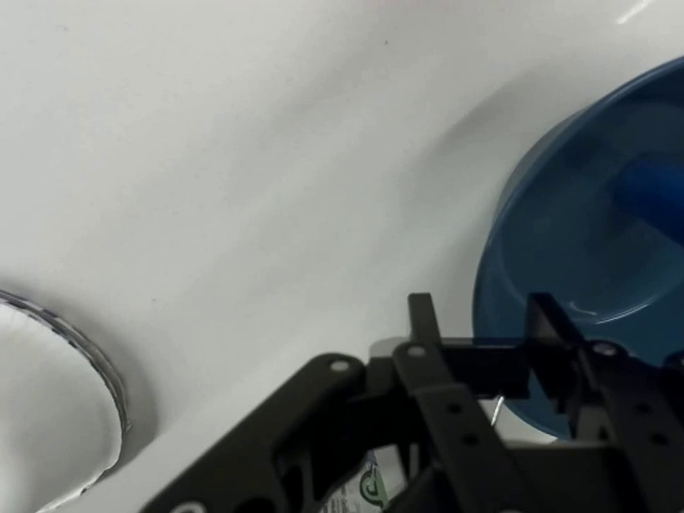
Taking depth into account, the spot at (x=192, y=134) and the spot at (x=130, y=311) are nine centimetres apart.
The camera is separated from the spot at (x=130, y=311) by twenty-five centimetres.
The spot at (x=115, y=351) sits twenty-six centimetres from the camera.
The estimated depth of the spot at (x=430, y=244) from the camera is twenty-five centimetres.
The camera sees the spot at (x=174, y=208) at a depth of twenty-three centimetres.
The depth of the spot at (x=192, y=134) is twenty-two centimetres.
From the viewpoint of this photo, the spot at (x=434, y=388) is ten centimetres away.
